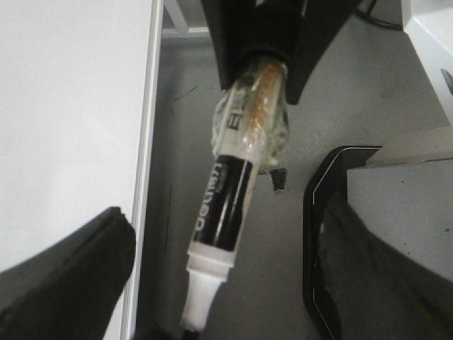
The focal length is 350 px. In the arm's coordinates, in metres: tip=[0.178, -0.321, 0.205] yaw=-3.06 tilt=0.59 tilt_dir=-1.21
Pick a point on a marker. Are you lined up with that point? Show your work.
Marker: at (250, 109)
Going straight down, the gripper lands at: (225, 255)
Error right in the image ≈ 0.007 m
Error up in the image ≈ 0.051 m
Image right, in the arm's axes = (cos(yaw), sin(yaw)) = (cos(-3.06), sin(-3.06)) = (-0.997, -0.082)
Image up, in the arm's axes = (-sin(yaw), cos(yaw)) = (0.082, -0.997)
Move = error right × image right + error up × image up = 0.007 × (-0.997, -0.082) + 0.051 × (0.082, -0.997) = (-0.003, -0.051) m
Target = tip + move = (0.178, -0.321) + (-0.003, -0.051) = (0.175, -0.372) m
Length of the move = √((-0.003)² + (-0.051)²) = 0.051 m
Lined up (within 0.02 m)? 0.051 ≥ 0.02, so no
